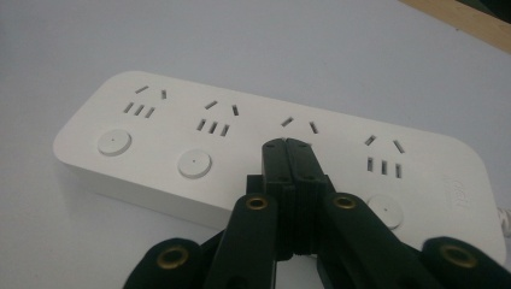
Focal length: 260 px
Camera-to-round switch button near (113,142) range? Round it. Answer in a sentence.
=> Along the camera's viewing axis, the round switch button near (113,142) is 12 cm out.
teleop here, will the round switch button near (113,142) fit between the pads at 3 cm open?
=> yep
